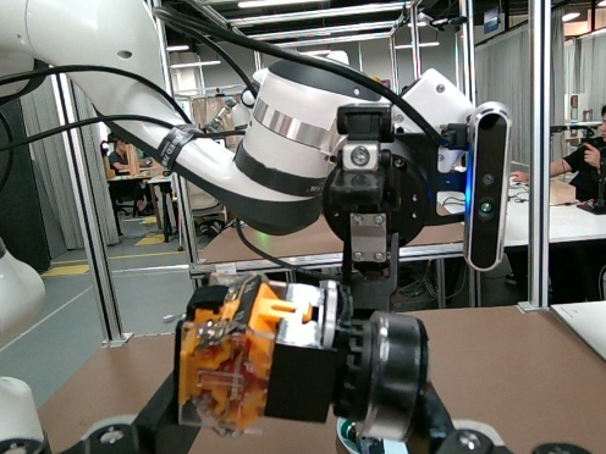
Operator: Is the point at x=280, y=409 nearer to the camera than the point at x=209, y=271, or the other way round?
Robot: It's the point at x=280, y=409.
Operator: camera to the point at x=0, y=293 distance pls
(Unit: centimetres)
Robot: The point at x=0, y=293 sits about 61.0 cm away.
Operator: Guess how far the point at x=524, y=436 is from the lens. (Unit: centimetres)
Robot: I'd say 77.6 cm.
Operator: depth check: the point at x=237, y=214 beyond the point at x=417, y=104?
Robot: yes
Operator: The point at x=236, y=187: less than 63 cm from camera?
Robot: yes
